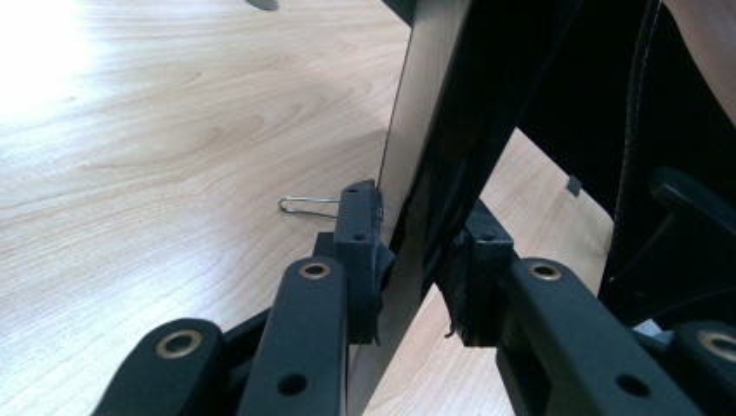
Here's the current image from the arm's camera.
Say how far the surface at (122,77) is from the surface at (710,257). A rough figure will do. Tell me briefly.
The surface at (710,257) lies at a distance from the surface at (122,77) of about 0.60 metres.

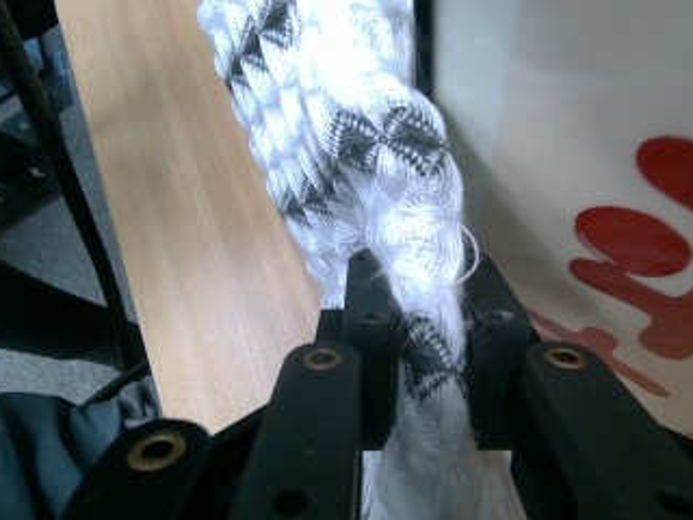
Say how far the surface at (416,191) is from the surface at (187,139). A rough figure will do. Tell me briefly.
The surface at (187,139) lies at a distance from the surface at (416,191) of about 0.19 metres.

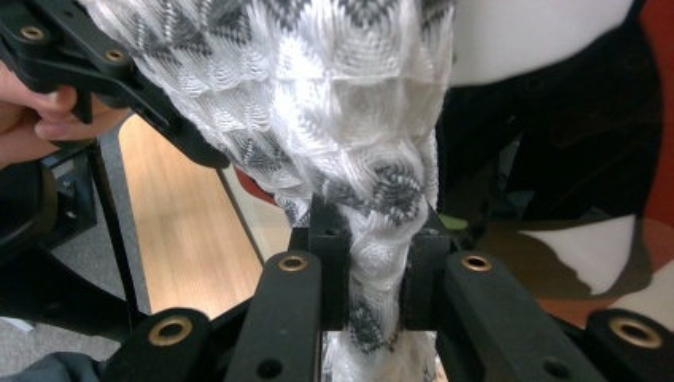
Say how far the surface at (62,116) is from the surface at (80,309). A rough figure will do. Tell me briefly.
The surface at (80,309) lies at a distance from the surface at (62,116) of about 0.33 metres.

